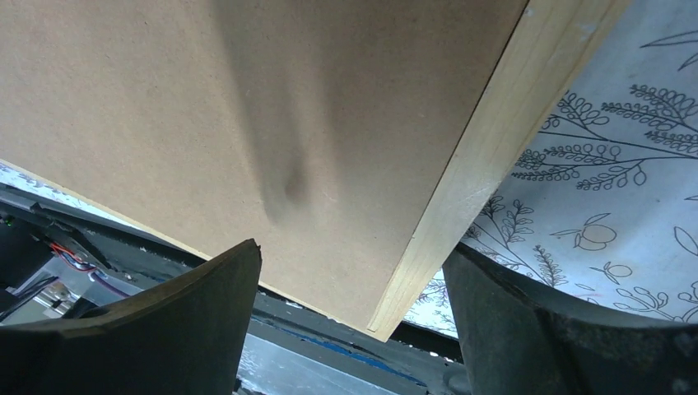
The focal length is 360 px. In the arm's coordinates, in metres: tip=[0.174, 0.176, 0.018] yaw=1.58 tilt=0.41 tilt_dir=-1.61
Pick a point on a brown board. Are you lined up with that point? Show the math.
Brown board: at (239, 119)
Where the gripper would land: (351, 243)
Gap right in the image ≈ -0.042 m
Gap up in the image ≈ 0.051 m
Image right, in the arm's axes = (cos(yaw), sin(yaw)) = (cos(1.58), sin(1.58)) = (-0.009, 1.000)
Image up, in the arm's axes = (-sin(yaw), cos(yaw)) = (-1.000, -0.009)
Move = gap right · image right + gap up · image up = -0.042 · (-0.009, 1.000) + 0.051 · (-1.000, -0.009) = (-0.051, -0.042) m
Goal = tip + move = (0.174, 0.176) + (-0.051, -0.042) = (0.123, 0.134) m
Distance to move = √((-0.051)² + (-0.042)²) = 0.066 m
Lined up (within 0.02 m)? 0.066 ≥ 0.02, so no
